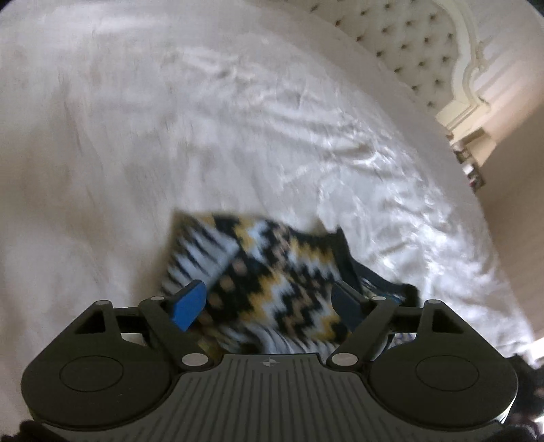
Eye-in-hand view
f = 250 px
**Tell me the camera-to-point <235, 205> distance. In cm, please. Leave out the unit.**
24.7

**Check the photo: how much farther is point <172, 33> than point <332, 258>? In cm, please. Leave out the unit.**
8.5

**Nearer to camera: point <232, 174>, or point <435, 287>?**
point <232, 174>

